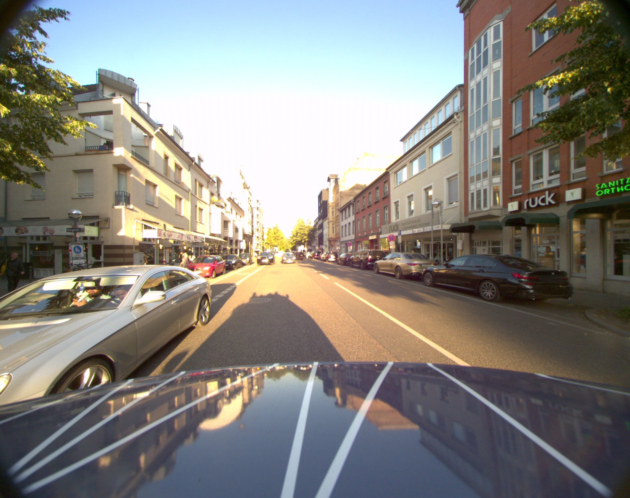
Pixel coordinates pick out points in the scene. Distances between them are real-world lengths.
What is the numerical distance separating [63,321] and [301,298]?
5455 millimetres

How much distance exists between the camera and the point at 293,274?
15270mm

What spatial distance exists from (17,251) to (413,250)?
97.5ft

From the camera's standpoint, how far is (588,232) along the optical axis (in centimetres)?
777

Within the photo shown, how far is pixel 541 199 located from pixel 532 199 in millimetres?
363

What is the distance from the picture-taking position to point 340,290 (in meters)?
8.89

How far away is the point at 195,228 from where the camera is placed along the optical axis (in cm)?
2266

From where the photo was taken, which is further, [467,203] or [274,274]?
[274,274]

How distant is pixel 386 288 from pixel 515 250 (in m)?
6.66

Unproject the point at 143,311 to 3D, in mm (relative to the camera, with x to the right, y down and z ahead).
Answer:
(-2155, 742, 2756)

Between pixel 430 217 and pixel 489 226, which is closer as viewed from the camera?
pixel 489 226

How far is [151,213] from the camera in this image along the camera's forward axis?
15.4 meters

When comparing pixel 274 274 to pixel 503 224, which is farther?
pixel 274 274

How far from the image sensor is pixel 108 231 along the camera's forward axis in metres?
12.8

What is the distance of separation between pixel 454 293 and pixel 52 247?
75.2ft

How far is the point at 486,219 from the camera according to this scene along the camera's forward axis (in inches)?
456

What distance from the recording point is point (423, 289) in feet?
31.7

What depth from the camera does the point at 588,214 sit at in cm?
712

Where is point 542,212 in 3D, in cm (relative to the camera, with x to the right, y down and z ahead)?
(937, -160, 918)

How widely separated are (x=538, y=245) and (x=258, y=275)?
15.8 metres

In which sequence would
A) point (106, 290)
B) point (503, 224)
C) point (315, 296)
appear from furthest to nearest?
point (503, 224) > point (315, 296) > point (106, 290)

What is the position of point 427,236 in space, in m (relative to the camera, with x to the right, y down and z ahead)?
(8.08, -1.06, 16.02)

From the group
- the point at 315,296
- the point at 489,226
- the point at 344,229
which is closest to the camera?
the point at 315,296
